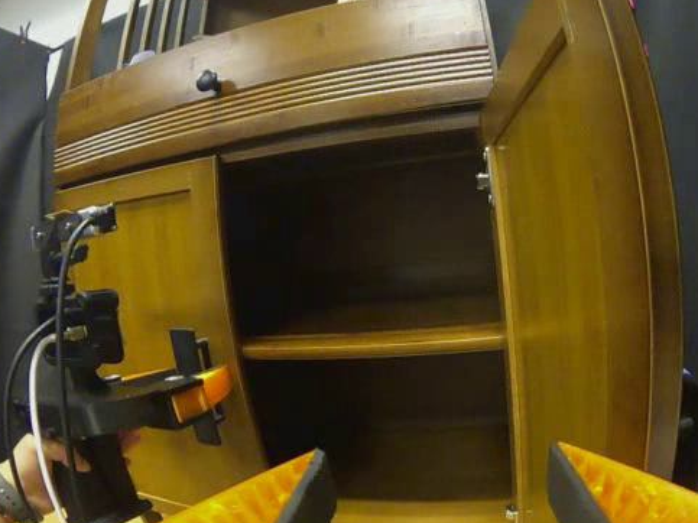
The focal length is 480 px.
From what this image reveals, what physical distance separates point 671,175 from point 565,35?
0.075 m

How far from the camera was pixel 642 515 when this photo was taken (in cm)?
8.0

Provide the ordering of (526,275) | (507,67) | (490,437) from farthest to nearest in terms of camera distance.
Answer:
(490,437) → (526,275) → (507,67)

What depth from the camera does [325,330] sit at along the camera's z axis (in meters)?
0.545

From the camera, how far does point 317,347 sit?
0.465 metres

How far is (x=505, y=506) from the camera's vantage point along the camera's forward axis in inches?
20.40

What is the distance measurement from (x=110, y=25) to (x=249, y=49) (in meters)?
1.146

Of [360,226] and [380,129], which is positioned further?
[360,226]

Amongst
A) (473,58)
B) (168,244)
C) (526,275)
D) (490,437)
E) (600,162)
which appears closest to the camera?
(600,162)

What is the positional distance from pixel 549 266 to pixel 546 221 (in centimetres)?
2.7

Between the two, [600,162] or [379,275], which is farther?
[379,275]

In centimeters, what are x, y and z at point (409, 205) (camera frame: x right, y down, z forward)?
(10.6, -11.1, 80.9)

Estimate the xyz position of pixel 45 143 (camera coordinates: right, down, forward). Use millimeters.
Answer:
(-1023, -411, 1241)

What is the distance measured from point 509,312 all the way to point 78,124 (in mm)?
617

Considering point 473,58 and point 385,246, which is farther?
point 385,246

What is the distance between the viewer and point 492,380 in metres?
0.806

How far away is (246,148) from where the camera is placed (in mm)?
483

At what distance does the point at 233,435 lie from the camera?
1.673 ft

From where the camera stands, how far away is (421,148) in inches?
21.62

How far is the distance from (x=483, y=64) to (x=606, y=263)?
1.100ft

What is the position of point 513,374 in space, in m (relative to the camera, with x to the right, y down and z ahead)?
(0.146, 0.119, 0.391)

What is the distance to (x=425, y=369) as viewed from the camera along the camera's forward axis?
0.844 metres

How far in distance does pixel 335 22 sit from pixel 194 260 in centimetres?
33.5
